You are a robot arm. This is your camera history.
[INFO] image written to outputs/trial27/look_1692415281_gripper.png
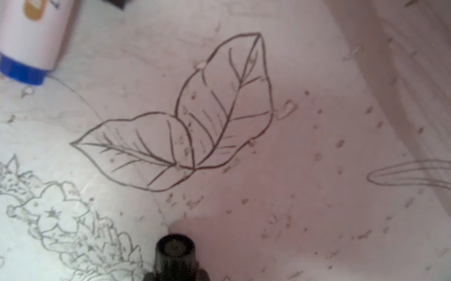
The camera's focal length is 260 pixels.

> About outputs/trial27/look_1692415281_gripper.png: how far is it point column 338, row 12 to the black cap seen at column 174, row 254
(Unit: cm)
around 8.2 centimeters
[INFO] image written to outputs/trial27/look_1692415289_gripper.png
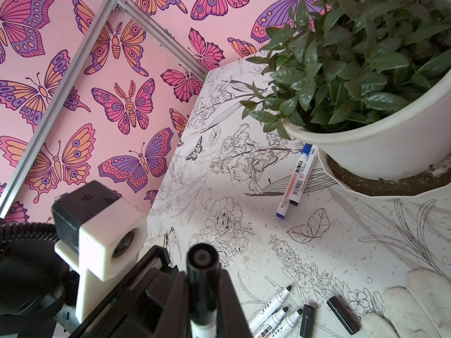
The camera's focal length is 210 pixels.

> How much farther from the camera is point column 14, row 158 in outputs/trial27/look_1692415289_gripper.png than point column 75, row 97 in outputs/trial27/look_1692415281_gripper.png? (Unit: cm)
44.8 centimeters
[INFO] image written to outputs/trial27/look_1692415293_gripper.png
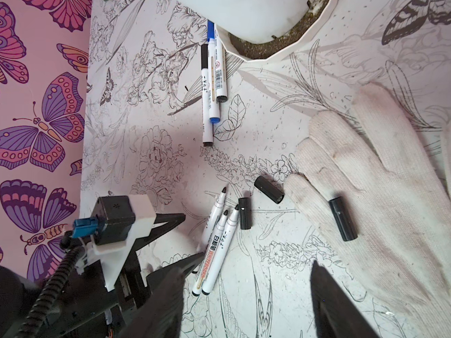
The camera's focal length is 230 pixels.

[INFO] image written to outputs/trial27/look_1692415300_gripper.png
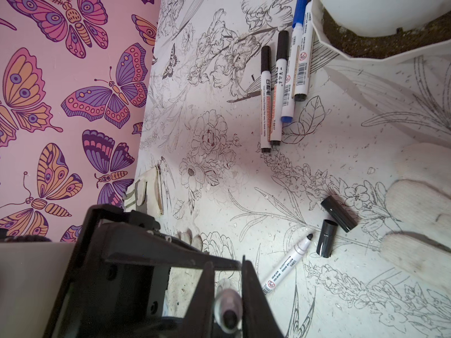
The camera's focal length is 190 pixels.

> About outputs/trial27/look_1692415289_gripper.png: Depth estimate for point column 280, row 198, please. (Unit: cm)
around 38.4 centimeters
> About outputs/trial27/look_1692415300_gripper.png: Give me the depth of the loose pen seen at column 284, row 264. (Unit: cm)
around 22.4 centimeters
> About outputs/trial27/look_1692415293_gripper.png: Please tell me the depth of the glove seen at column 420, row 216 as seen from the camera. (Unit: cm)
around 16.5 centimeters
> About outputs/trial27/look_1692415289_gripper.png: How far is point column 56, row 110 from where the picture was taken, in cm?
around 54.5 centimeters
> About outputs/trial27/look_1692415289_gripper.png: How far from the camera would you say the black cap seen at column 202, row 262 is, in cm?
around 7.9 centimeters
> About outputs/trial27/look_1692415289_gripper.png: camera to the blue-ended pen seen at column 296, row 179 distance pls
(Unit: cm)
around 36.2 centimeters
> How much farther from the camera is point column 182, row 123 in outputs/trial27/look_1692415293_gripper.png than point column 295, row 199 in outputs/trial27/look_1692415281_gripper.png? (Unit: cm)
27.5 centimeters
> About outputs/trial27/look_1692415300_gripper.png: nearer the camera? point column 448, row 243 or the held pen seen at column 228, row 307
the held pen seen at column 228, row 307
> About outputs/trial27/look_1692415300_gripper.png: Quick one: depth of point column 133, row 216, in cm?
around 15.0 centimeters
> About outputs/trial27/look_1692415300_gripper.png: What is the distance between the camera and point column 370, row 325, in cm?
around 17.6 centimeters
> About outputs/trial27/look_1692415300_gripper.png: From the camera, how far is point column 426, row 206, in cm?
around 14.5 centimeters
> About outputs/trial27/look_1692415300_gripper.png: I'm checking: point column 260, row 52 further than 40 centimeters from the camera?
no
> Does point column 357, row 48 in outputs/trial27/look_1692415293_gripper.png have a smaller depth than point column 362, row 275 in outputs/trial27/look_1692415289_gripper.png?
yes
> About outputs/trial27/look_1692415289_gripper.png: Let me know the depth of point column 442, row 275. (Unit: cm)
around 23.2 centimeters
